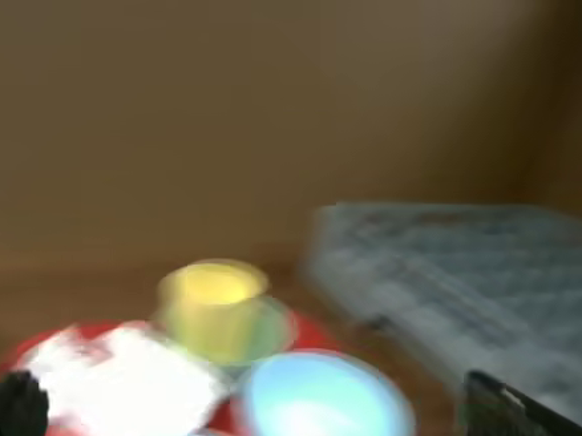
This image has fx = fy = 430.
Q1. How much reach is still needed along the approach axis to get level with the yellow cup, in centimetres?
A1. 27.5

Q2. Looking at the gripper, is the yellow cup off to its left or its right?
A2. left

